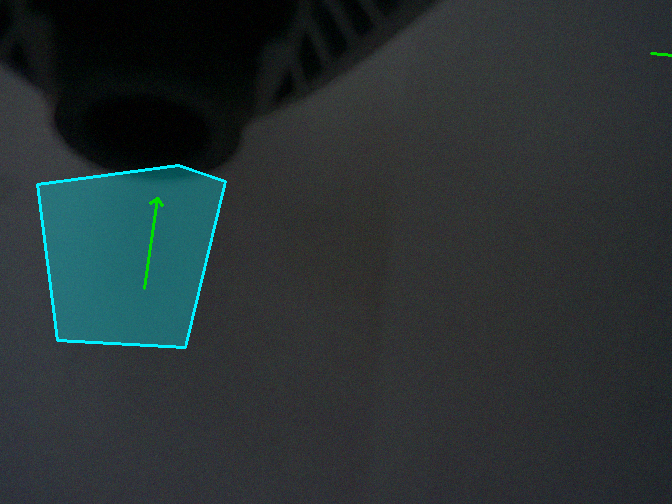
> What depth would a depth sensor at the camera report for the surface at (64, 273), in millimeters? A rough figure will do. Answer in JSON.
{"estimate_mm": 160}
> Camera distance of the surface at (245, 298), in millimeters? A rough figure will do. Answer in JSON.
{"estimate_mm": 166}
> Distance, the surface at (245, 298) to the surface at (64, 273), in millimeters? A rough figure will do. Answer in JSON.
{"estimate_mm": 60}
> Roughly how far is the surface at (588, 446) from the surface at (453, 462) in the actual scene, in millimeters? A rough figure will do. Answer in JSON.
{"estimate_mm": 53}
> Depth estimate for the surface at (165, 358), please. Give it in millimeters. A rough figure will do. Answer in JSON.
{"estimate_mm": 167}
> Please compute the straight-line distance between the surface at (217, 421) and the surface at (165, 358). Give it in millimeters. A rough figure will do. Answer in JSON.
{"estimate_mm": 30}
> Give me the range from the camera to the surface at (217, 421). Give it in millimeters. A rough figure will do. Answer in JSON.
{"estimate_mm": 171}
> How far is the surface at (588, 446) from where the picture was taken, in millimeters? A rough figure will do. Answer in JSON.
{"estimate_mm": 184}
